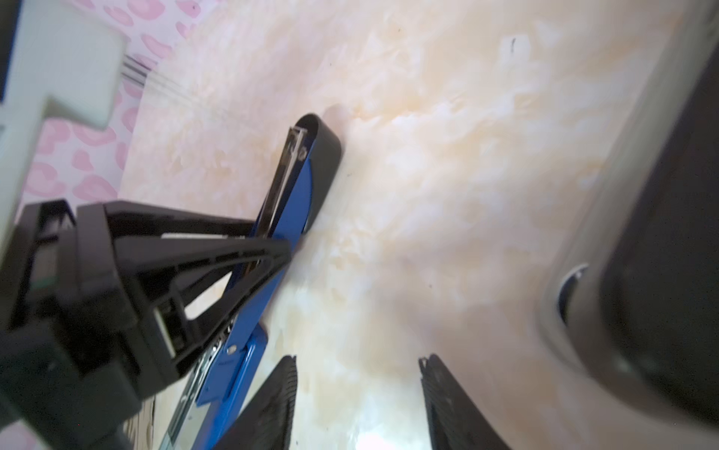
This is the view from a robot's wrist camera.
* **camera range to point (214, 182):** 0.26 metres
* **depth to point (328, 182):** 0.16 metres
* **point (358, 227) ↔ point (60, 343) distance:** 0.12 metres
* **closest between point (205, 244) and point (60, 343):** point (60, 343)
* **depth offset point (281, 231) relative to point (170, 273):** 0.05 metres
* **distance from camera to point (358, 227):** 0.15 metres
* **point (328, 182) → point (170, 273) length:** 0.09 metres
* **true distance point (281, 231) to point (214, 182):** 0.16 metres
